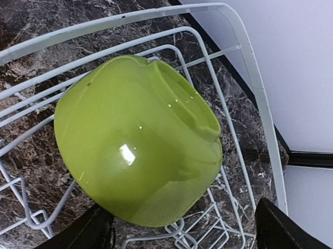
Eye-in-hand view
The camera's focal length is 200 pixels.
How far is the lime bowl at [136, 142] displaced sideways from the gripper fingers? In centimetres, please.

left by 2.1 centimetres

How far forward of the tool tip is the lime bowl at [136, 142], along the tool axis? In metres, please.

0.008 metres

